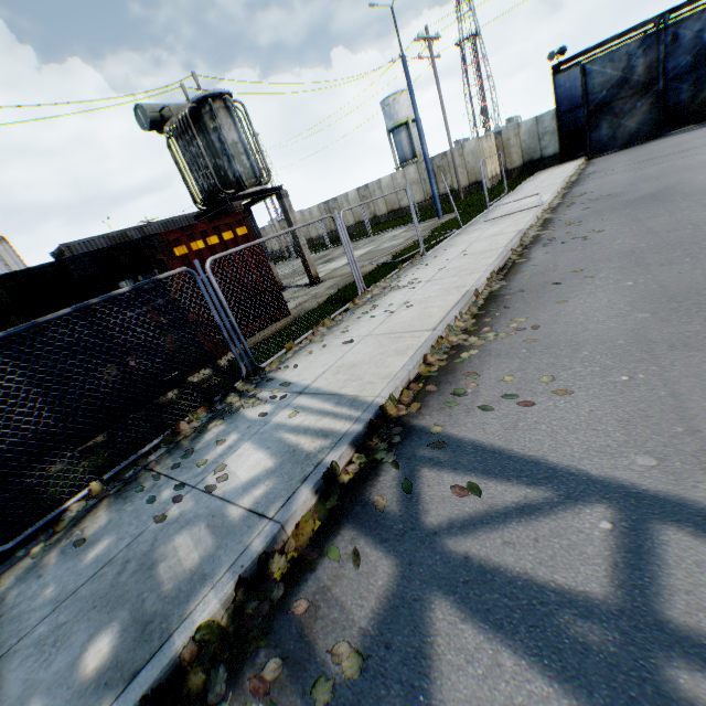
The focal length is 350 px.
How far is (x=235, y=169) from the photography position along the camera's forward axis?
11219 mm

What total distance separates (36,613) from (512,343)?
5.68 m

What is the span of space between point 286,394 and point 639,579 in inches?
163

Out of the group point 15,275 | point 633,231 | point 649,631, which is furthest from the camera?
point 633,231

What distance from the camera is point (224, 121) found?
1080cm

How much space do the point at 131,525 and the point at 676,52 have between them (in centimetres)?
3320

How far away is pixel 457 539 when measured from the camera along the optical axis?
8.30 feet

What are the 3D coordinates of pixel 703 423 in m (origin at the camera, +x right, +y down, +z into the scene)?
(2.70, 0.54, 2.72)

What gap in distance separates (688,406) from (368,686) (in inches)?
125

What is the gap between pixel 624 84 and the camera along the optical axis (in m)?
22.2

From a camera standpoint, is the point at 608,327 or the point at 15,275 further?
the point at 15,275

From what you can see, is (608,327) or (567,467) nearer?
(567,467)

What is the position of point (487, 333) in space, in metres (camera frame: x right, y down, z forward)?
(2.03, -0.29, 5.34)

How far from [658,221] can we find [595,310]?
4.54 meters

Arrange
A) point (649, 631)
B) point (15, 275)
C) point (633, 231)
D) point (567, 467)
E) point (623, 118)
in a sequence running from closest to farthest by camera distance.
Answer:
point (649, 631) < point (567, 467) < point (15, 275) < point (633, 231) < point (623, 118)

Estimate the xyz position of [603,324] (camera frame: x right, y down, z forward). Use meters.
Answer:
(3.17, -0.36, 4.46)

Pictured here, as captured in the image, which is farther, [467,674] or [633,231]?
[633,231]

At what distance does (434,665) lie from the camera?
192 centimetres

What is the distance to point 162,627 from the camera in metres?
2.46

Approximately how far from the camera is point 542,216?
11.7 m

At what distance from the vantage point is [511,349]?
469 cm

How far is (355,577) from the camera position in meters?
2.53

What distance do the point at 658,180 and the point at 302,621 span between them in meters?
14.9
